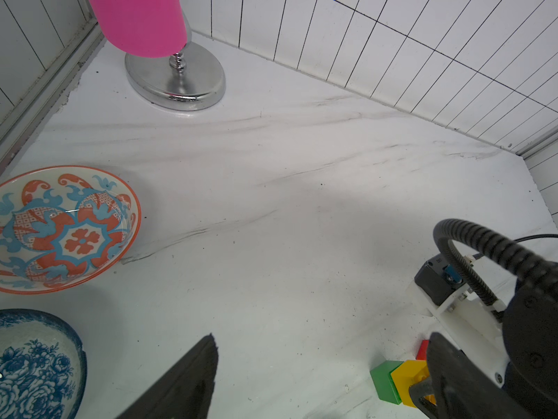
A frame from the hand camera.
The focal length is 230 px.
### How much should the end effector move right or left, up or down, and forward or back to get to the green cube?
(1) right 87 millimetres, down 219 millimetres, forward 117 millimetres (2) right 87 millimetres, up 219 millimetres, forward 117 millimetres (3) left 87 millimetres, down 219 millimetres, forward 117 millimetres (4) left 87 millimetres, up 219 millimetres, forward 117 millimetres
1

### In end-effector terms, how much left/right and up/down until the tool tip points at the blue floral bowl located at <41, 391>?
(1) right 232 millimetres, down 131 millimetres (2) left 232 millimetres, down 131 millimetres (3) right 232 millimetres, up 131 millimetres (4) left 232 millimetres, up 131 millimetres
2

### how far left-right is the red-and-blue patterned bowl located at <53, 227> relative to the hand
(1) left 270 millimetres (2) right 270 millimetres
1

### How much reach is still needed along the approach axis to get level with the red-and-blue patterned bowl located at <53, 227>?
(1) 237 millimetres (2) 149 millimetres
2

